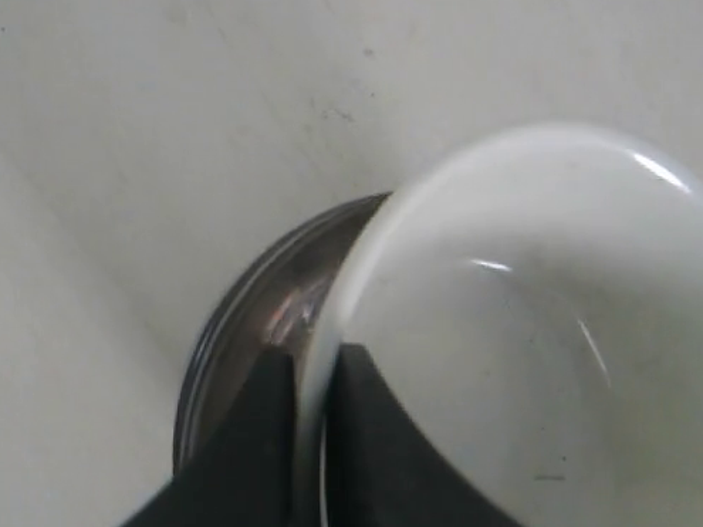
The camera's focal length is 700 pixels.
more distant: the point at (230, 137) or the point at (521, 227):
the point at (230, 137)
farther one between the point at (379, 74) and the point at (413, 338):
the point at (379, 74)
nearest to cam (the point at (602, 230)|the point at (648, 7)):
the point at (602, 230)
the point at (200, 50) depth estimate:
25 centimeters
